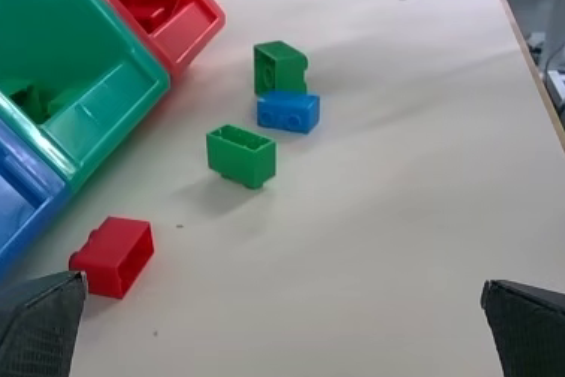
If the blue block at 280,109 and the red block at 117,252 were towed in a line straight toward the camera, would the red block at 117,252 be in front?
Yes.
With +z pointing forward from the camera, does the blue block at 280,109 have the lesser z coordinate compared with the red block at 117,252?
No.
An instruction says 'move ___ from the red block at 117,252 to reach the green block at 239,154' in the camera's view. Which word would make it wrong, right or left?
Left.
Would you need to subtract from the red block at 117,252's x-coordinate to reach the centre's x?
No.
